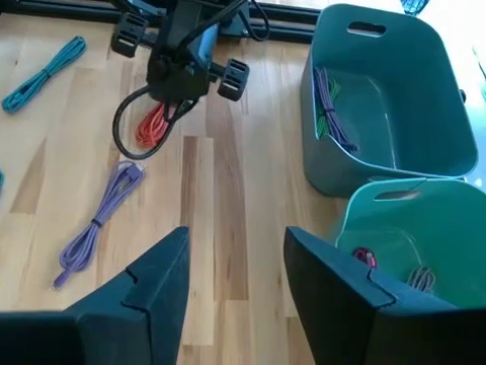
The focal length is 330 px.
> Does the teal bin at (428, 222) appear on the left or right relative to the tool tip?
right
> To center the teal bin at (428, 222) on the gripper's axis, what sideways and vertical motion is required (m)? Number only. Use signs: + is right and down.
(0.274, 0.142)
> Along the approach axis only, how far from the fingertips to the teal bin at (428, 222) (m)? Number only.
0.287
